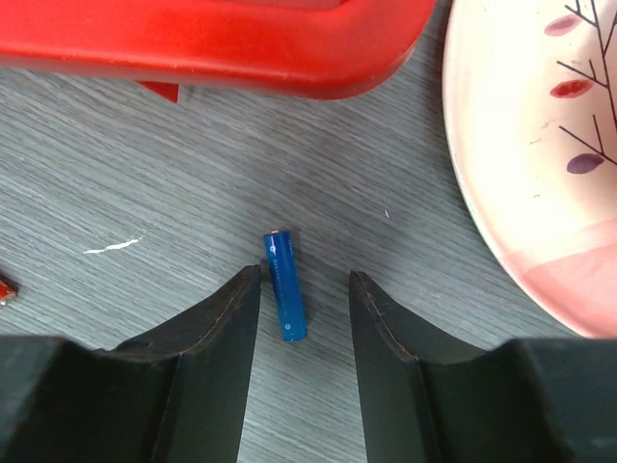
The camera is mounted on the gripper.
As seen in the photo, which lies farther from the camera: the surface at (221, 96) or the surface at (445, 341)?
the surface at (221, 96)
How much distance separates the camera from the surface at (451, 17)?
0.125 meters
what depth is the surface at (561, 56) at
0.125 meters
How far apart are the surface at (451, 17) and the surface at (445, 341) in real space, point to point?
0.107 meters
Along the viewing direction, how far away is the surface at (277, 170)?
0.144 meters
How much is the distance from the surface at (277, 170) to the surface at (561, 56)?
0.105 meters
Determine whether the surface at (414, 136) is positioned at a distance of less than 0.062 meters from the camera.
no
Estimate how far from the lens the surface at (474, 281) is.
0.146 meters
